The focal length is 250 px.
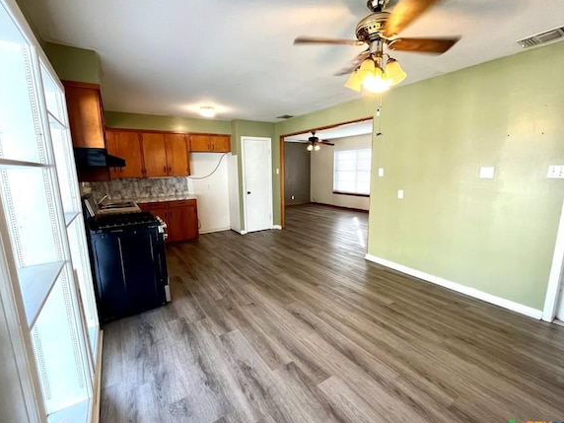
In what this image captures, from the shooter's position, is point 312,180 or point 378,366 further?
point 312,180

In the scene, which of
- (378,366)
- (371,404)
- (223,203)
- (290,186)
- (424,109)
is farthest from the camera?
(290,186)

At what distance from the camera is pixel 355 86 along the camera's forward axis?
1847mm

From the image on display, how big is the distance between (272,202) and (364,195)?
3.44 meters

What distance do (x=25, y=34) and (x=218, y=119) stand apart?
438cm

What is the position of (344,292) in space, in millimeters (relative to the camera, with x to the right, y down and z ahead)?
(734, 951, 2974)

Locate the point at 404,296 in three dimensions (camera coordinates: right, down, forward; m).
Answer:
(1.39, 0.96, 2.88)

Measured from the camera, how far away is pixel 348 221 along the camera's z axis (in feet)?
22.3

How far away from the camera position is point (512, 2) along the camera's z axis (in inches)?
64.7

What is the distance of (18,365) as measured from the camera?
2.46 feet

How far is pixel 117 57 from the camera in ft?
7.67

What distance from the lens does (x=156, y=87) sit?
3152mm

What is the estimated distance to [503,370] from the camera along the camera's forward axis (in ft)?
6.01

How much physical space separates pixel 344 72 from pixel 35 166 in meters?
2.51

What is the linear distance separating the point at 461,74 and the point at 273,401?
3.52 metres

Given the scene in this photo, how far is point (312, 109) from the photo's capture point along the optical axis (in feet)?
15.0

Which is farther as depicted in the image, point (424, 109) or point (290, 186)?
point (290, 186)

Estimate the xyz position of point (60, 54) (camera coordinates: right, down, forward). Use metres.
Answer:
(-1.86, -1.32, 2.12)

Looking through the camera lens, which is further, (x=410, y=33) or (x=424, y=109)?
(x=424, y=109)

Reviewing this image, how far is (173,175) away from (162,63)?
110 inches

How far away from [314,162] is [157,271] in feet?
25.9

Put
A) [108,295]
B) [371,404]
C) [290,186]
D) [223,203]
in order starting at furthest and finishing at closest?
[290,186], [223,203], [108,295], [371,404]

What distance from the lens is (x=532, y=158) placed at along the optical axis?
2.38 metres
